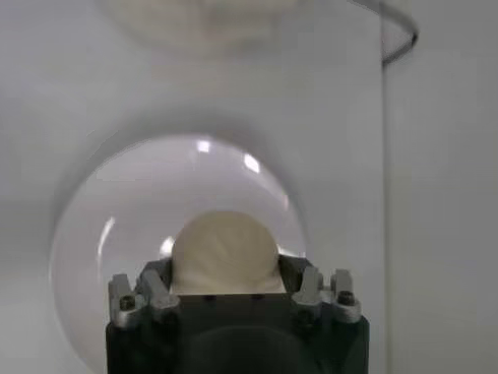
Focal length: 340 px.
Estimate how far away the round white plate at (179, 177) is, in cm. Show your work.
True size ≈ 29.5 cm
Edges: (54, 296), (267, 170)
Size in the image = √((267 - 54)² + (296 - 170)²) = 247 px
Depth = focal length × true size / size in the image = 340 × 29.5 / 247 = 40.6 cm
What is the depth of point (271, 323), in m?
0.151
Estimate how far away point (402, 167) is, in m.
0.526
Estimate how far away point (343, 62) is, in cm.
51.1
